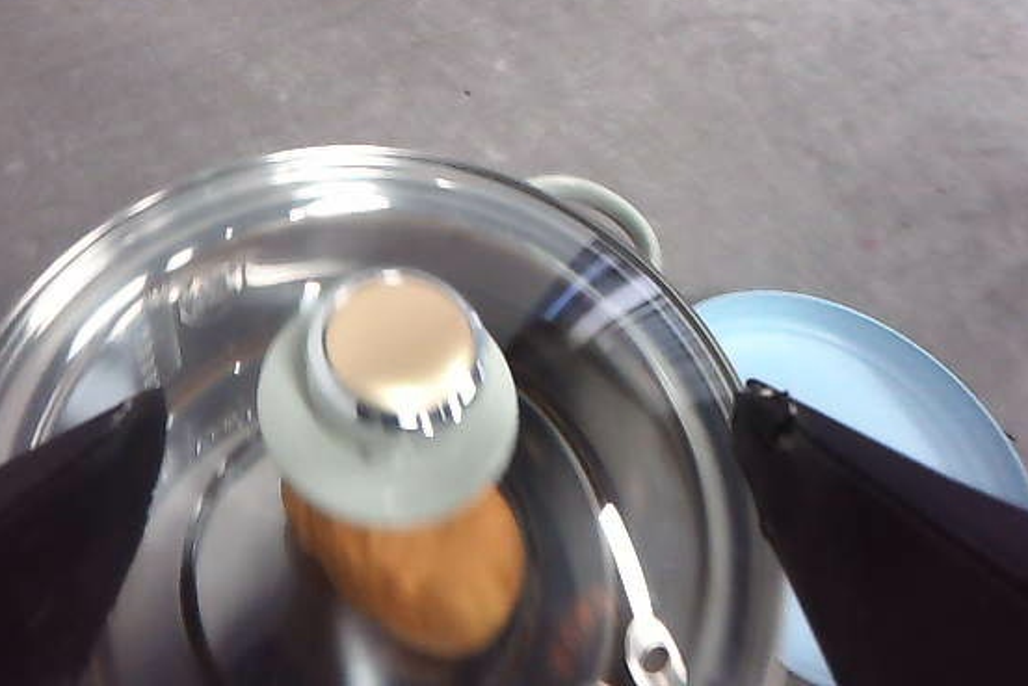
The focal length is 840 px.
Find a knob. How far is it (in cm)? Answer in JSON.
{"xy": [387, 396], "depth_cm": 20.8}
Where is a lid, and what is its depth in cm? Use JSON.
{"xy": [350, 409], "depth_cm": 21.0}
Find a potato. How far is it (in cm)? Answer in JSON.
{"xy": [413, 577], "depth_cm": 27.2}
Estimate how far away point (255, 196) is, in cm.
31.7
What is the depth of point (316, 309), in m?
0.225
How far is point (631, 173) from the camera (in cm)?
55.0
